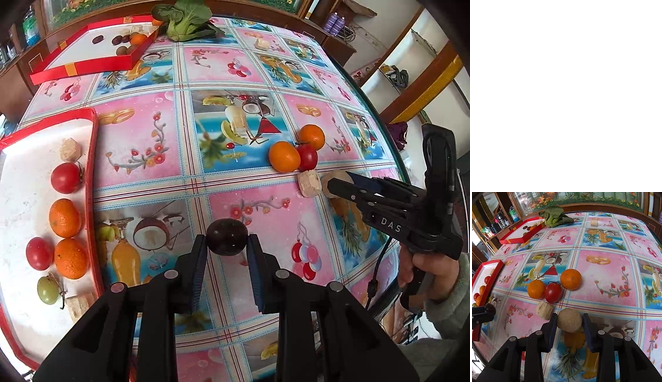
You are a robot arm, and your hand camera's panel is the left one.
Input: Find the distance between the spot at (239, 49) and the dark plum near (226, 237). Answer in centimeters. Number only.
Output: 37.2
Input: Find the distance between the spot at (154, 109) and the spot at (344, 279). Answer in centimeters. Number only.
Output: 31.3
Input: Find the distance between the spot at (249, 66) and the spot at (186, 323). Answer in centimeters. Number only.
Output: 37.4
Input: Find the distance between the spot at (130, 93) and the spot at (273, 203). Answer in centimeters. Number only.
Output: 23.2
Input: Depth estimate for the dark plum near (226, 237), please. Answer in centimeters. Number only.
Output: 10.9
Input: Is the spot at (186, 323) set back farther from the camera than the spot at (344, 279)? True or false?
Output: False
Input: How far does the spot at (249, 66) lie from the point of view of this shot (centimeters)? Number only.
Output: 26.5
